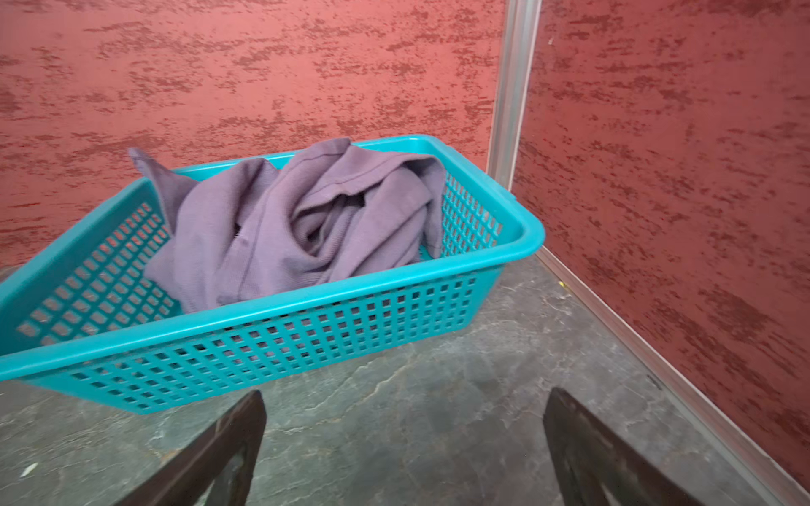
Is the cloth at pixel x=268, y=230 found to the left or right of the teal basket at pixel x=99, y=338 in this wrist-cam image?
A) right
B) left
A
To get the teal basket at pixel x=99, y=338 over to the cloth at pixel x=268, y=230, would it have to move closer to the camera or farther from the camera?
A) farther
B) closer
A
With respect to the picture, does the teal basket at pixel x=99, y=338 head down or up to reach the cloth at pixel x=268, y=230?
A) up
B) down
A
